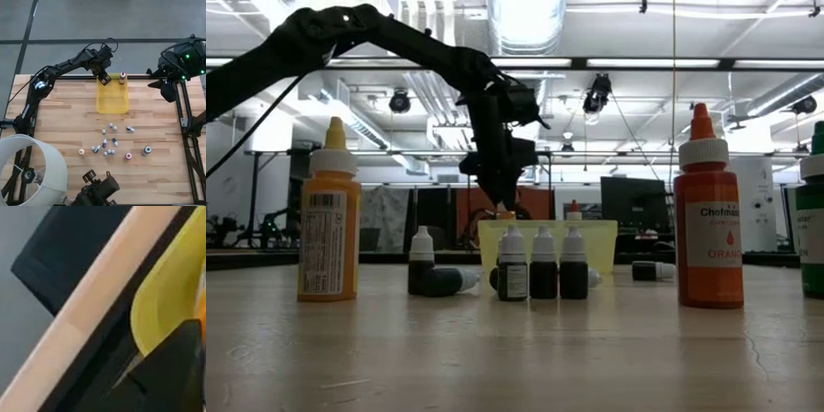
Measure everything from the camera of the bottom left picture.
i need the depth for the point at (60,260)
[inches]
23.2 in
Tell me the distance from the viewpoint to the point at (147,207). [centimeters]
20.1 cm
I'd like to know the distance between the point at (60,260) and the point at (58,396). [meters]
0.384 m
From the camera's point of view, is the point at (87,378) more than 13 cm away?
yep
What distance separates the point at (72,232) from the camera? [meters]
0.580 m
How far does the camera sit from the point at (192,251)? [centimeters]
15.0 cm
